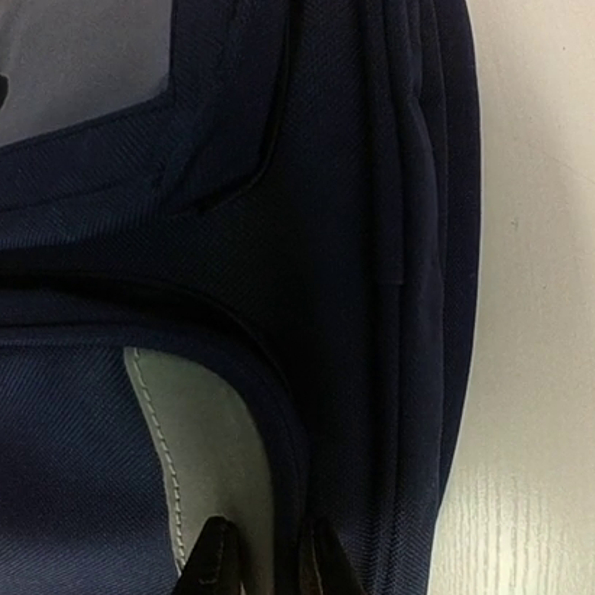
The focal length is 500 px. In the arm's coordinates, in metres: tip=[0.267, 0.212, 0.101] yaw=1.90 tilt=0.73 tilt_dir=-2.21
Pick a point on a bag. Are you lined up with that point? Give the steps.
Bag: pixel (154, 183)
Where the gripper would land if lowered straight down: (291, 534)
Gap right in the image ≈ -0.021 m
Gap up in the image ≈ 0.071 m
Image right, in the arm's axes = (cos(yaw), sin(yaw)) = (cos(1.90), sin(1.90)) = (-0.323, 0.946)
Image up, in the arm's axes = (-sin(yaw), cos(yaw)) = (-0.946, -0.323)
Move = gap right × image right + gap up × image up = -0.021 × (-0.323, 0.946) + 0.071 × (-0.946, -0.323) = (-0.060, -0.043) m
New position = tip + move = (0.267, 0.212) + (-0.060, -0.043) = (0.207, 0.169) m
Length of the move = √((-0.060)² + (-0.043)²) = 0.074 m
Lined up (within 0.02 m)? 0.074 ≥ 0.02, so no
